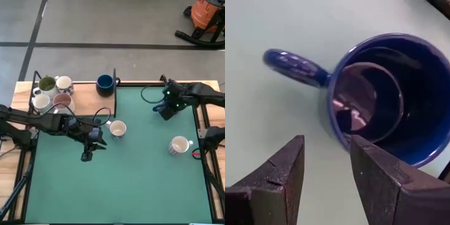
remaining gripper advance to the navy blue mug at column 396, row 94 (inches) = 4
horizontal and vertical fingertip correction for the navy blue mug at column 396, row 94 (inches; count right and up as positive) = (3, 0)
